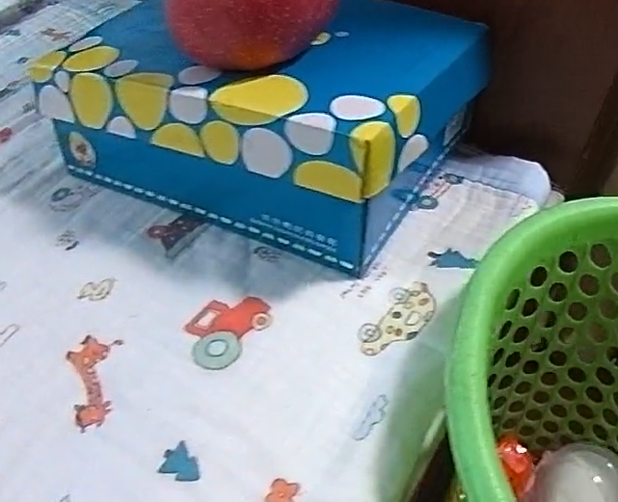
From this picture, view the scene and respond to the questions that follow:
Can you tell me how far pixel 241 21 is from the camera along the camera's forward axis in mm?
251

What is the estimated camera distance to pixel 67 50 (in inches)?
12.83

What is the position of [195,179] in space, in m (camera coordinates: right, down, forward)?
(-0.060, -0.039, 0.308)

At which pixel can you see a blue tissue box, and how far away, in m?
(276, 130), 0.253 m

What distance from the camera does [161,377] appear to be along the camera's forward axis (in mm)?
257

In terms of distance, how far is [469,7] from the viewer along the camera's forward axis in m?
0.338

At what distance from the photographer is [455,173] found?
361 mm

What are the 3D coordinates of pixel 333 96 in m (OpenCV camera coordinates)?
(0.008, -0.069, 0.260)

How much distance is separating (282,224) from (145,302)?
0.079 meters

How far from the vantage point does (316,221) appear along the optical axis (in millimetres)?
285

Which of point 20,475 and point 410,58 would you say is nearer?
point 20,475

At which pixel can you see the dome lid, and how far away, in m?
[584, 491], 0.352 m

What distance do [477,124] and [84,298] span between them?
0.859 ft

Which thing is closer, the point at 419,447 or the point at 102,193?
the point at 419,447

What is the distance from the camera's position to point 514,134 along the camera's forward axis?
1.212ft

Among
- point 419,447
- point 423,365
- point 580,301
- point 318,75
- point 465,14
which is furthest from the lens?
point 465,14

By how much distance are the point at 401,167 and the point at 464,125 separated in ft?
0.417

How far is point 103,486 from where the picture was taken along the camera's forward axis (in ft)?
0.720

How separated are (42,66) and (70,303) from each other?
0.465 feet
